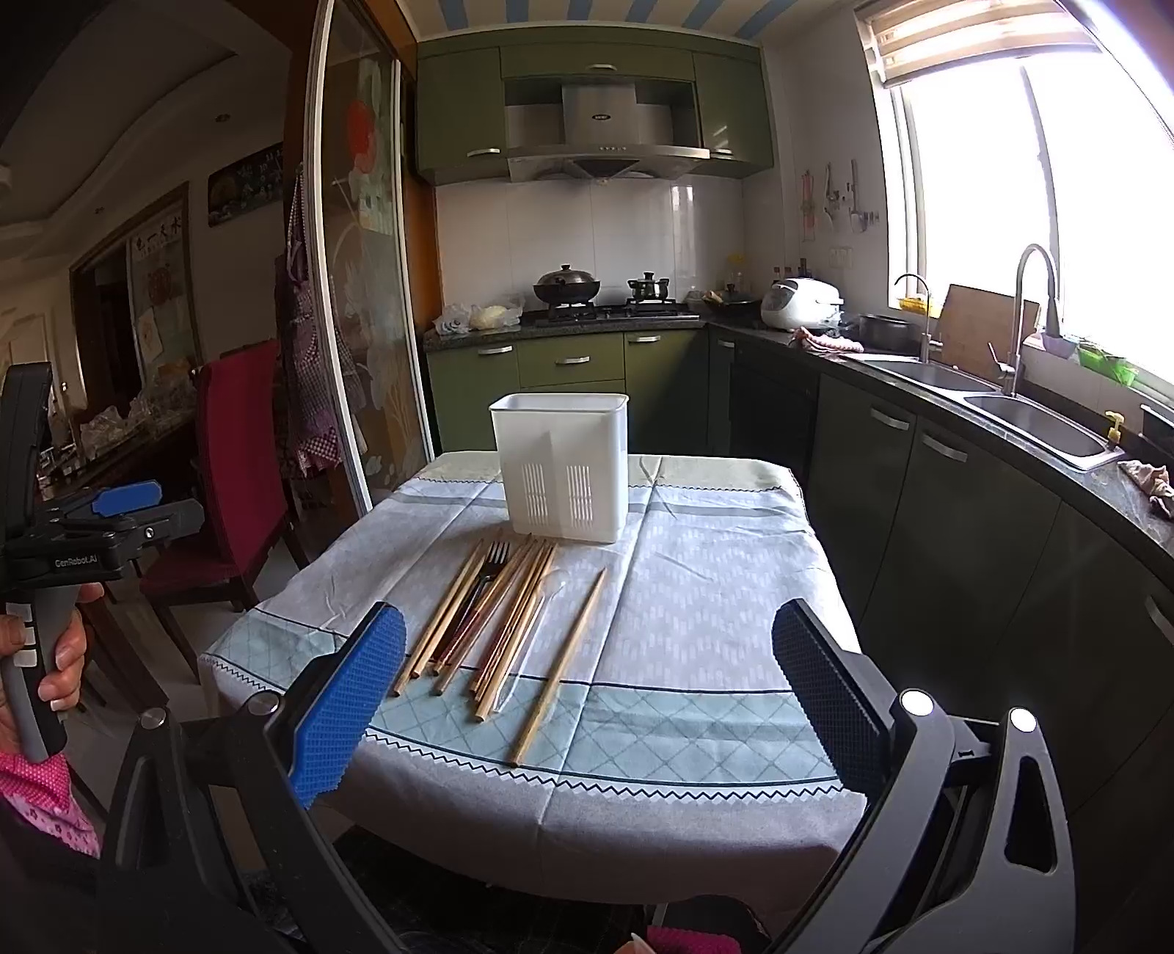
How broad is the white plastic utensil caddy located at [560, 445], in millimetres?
143 millimetres
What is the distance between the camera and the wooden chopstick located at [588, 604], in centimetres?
41.7 centimetres
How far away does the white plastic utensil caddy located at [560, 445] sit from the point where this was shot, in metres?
0.470 metres
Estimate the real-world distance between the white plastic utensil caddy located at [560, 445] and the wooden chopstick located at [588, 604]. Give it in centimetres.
16.5 centimetres
